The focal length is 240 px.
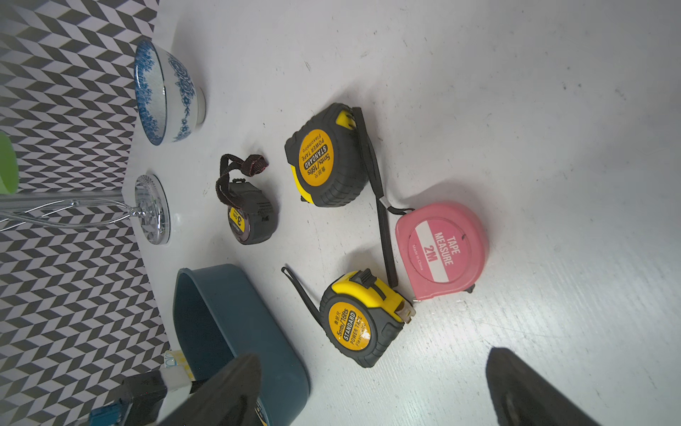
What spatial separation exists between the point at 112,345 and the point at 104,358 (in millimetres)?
26

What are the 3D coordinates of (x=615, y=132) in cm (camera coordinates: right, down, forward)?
(12.7, -4.1, 11.6)

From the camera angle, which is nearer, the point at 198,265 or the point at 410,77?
the point at 410,77

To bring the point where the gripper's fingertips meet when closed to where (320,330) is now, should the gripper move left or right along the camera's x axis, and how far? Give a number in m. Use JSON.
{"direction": "left", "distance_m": 0.045}

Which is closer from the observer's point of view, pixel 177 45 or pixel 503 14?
pixel 503 14

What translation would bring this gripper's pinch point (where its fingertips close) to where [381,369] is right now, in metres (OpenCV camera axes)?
(0.018, 0.079, 0.130)

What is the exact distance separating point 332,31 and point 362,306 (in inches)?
8.36

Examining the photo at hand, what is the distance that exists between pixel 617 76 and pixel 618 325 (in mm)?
118

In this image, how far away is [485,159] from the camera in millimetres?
149

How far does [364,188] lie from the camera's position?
8.04 inches

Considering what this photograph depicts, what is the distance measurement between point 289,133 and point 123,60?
1.469 ft

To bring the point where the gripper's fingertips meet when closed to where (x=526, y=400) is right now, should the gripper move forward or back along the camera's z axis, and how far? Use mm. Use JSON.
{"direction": "back", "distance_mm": 28}

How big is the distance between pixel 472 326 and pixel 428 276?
0.161 feet

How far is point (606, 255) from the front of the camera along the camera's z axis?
0.407ft

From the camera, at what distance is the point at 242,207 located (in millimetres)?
246

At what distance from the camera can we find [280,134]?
0.258m

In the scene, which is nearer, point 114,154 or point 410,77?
point 410,77

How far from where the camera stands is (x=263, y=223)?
0.260m

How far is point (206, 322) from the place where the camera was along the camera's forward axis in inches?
15.31

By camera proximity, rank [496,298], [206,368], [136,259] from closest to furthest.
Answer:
[496,298] → [206,368] → [136,259]

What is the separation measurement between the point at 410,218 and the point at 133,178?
2.543ft

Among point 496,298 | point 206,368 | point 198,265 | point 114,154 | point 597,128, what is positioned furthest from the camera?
point 114,154

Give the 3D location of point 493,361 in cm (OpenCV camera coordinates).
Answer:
(4.8, 4.6, 8.4)

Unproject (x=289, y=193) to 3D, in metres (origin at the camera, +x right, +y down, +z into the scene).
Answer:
(-0.073, -0.029, 0.262)

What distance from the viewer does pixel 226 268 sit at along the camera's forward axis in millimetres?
322

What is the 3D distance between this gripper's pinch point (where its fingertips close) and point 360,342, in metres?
0.103

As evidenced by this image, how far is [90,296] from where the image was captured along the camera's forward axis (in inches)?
23.53
